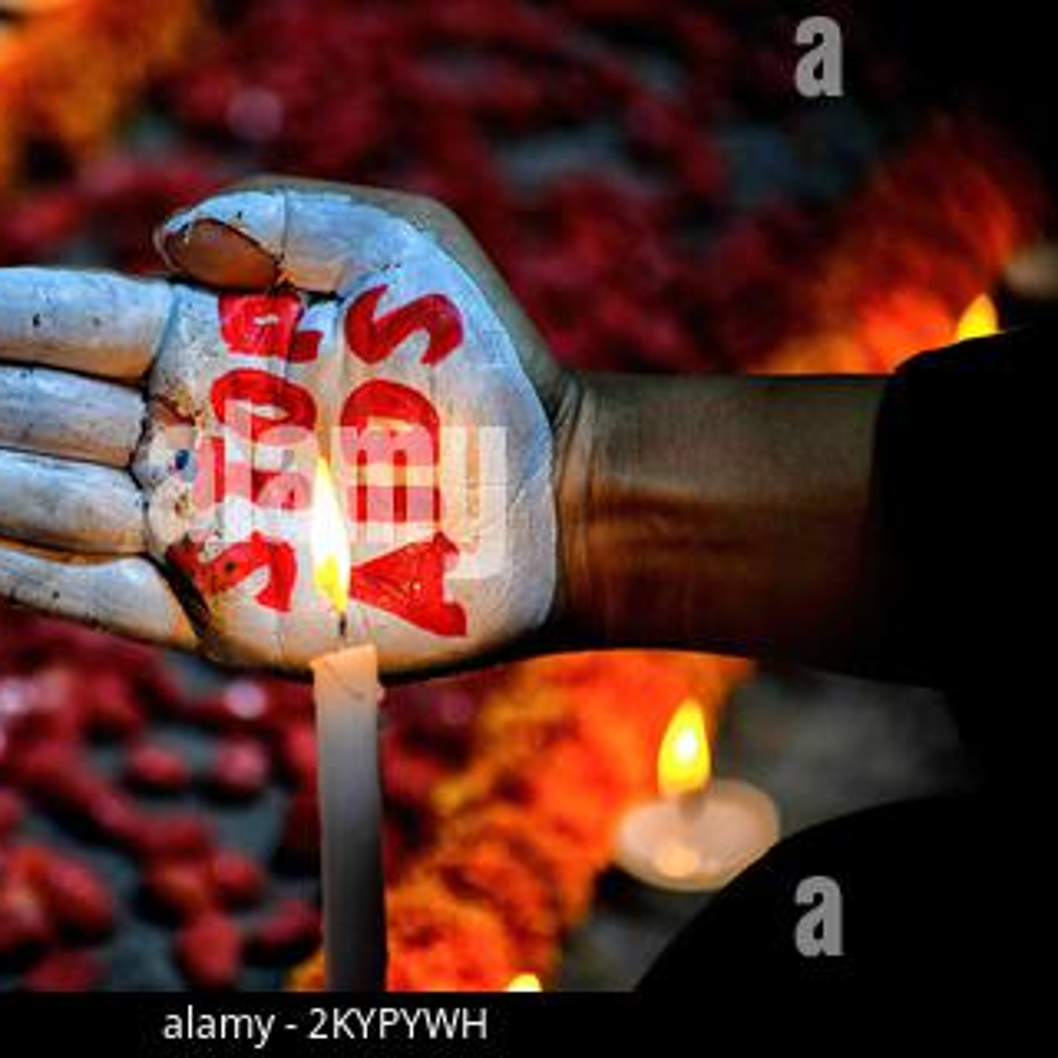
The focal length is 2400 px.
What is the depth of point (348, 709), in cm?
46.5
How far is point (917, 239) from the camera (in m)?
0.907
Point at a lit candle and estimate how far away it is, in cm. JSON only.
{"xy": [345, 765], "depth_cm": 46.5}
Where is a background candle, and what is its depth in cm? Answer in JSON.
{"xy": [695, 818], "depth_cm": 74.2}
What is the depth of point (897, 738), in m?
0.789
